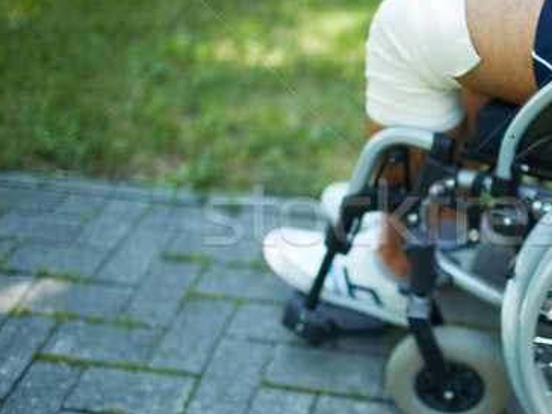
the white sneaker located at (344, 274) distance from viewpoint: 1.57 metres
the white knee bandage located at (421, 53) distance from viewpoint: 1.28 metres
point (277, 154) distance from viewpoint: 2.06 metres
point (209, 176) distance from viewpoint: 1.99 metres
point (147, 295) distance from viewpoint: 1.69 metres
